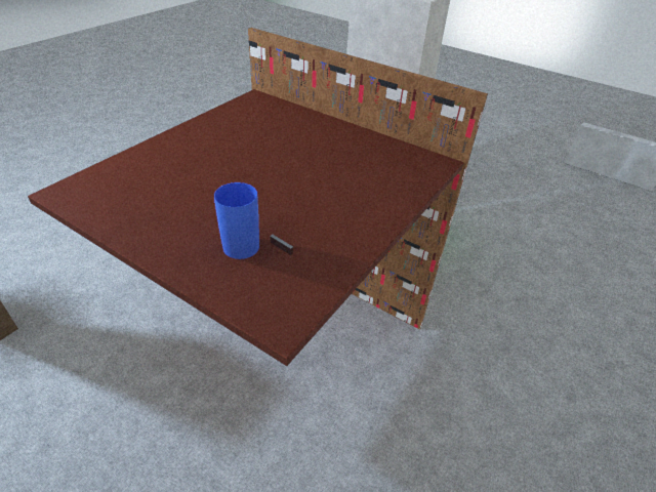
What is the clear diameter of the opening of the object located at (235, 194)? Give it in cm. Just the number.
9.5

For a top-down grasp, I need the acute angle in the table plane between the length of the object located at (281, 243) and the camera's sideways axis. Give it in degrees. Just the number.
40

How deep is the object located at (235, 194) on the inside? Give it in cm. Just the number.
15.8

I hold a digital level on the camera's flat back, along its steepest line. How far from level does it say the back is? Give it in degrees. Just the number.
49

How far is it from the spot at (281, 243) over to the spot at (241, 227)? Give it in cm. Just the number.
12.7

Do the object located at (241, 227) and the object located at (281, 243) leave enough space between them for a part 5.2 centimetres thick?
no

